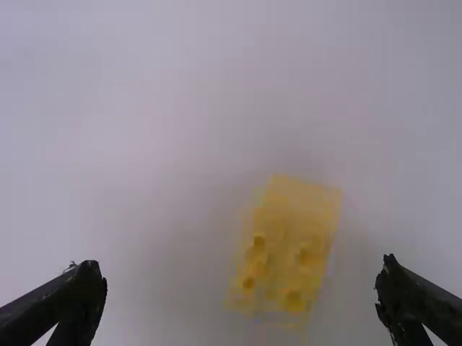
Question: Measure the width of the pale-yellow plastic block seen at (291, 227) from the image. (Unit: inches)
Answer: 1.5 in

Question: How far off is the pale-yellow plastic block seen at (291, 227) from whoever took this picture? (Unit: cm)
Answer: 12.9 cm

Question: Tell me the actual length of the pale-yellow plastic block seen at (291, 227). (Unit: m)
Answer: 0.067 m

